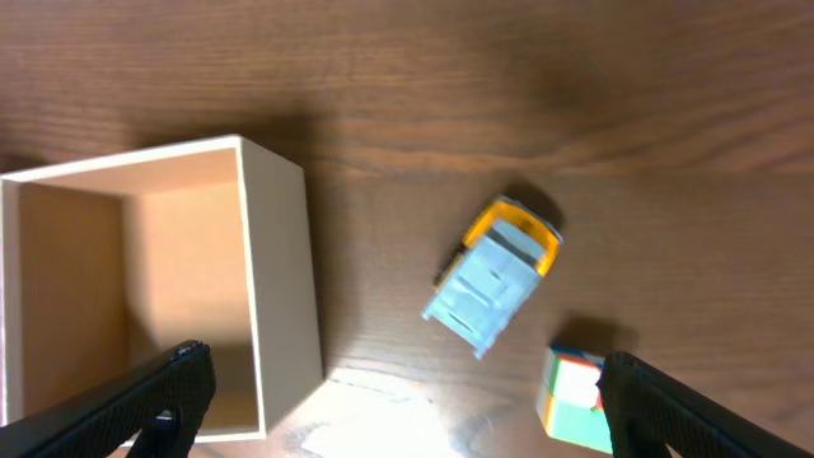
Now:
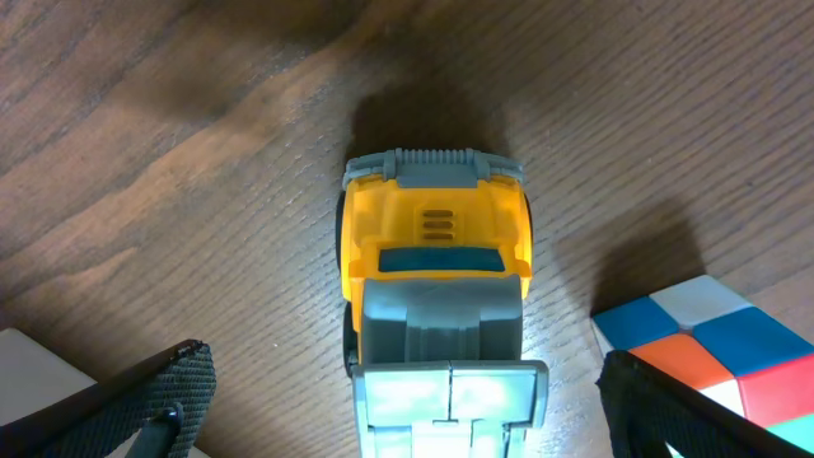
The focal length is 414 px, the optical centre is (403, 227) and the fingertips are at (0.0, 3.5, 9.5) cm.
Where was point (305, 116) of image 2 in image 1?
[492, 174]
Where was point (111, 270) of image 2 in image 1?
[364, 176]
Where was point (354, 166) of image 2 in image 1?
[504, 197]
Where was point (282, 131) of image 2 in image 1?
[478, 173]
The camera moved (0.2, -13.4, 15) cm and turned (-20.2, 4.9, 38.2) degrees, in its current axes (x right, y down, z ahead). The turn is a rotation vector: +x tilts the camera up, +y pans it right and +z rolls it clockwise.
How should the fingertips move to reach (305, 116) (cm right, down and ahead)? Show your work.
Match in image 1: (492, 174)
Lens distortion: small
Without the rotation = (492, 174) rotated by (20.2, -4.9, -38.2) degrees = (358, -16)
Shift in y = -16 - 116 = -132 px
Pixels from centre = -16 - 227 = -243 px
Depth = (focal length × move down - pixels from centre × move ahead) / shift = (414 × (-13.4) - (-243) × 15) / (-132) = (-5547.6 - (-3645)) / (-132) = -1902.6 / (-132) = 14.4 cm
Right of the camera = (x - centre x) × depth / focal length = (305 - 403) × 14.4 / 414 = -3.4 cm
Down from the camera = (y - centre y) × depth / focal length = (116 - 227) × 14.4 / 414 = -3.9 cm
Offset = (right, down, depth) - fingertips = (-3.4, -3.9, 14.4) - (0.0, 3.5, 9.5) = (-3.4, -7.4, 4.9) cm
If I closed now, would that point be between the fingertips? no
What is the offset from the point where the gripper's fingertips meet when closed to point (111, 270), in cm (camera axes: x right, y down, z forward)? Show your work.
Match in image 1: (364, 176)
Lens distortion: small
Without the rotation = (364, 176) rotated by (20.2, -4.9, -38.2) degrees = (248, 78)
Shift in y = 78 - 270 = -192 px
Pixels from centre = 78 - 227 = -149 px
Depth = (focal length × move down - pixels from centre × move ahead) / shift = (414 × (-13.4) - (-149) × 15) / (-192) = (-5547.6 - (-2235)) / (-192) = -3312.6 / (-192) = 17.3 cm
Right of the camera ≈ -12.4 cm
Down from the camera ≈ 1.8 cm
Offset = (right, down, depth) - fingertips = (-12.4, 1.8, 17.3) - (0.0, 3.5, 9.5) = (-12.4, -1.7, 7.8) cm
If I closed now, would that point be between the fingertips? no
